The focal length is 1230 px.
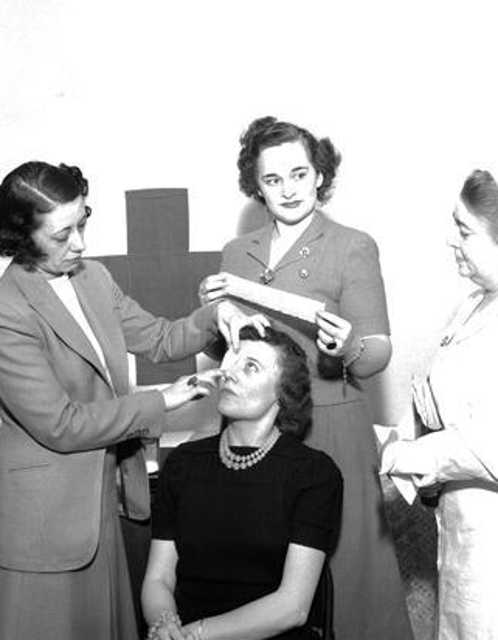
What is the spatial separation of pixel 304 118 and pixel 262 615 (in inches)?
72.1

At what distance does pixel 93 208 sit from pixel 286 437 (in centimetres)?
153

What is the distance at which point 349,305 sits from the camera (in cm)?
259

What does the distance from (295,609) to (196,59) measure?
1955mm

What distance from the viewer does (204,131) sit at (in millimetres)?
3711

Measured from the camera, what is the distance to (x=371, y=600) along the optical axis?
104 inches

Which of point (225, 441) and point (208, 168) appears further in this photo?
point (208, 168)

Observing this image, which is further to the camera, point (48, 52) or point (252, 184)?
point (48, 52)

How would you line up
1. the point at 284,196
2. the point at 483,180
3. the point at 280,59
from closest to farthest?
1. the point at 483,180
2. the point at 284,196
3. the point at 280,59

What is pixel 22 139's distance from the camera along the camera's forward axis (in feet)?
12.3

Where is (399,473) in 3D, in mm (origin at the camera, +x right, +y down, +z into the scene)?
(271, 275, 2212)

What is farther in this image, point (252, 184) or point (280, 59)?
point (280, 59)

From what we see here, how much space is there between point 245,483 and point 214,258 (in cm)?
146

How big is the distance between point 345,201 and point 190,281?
0.53 meters

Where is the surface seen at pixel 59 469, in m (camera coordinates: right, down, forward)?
(-0.36, 0.29, 2.38)

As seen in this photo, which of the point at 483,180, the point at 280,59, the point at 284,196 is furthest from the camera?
the point at 280,59

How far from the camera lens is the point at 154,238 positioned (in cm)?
374

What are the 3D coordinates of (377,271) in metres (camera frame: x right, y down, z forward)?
(0.28, -0.11, 2.64)

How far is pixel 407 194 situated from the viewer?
3.68 meters

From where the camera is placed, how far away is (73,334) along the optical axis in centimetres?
240

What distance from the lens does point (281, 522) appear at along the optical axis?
2.31m

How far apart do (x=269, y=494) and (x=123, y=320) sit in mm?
578

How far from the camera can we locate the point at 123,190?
3.75 m
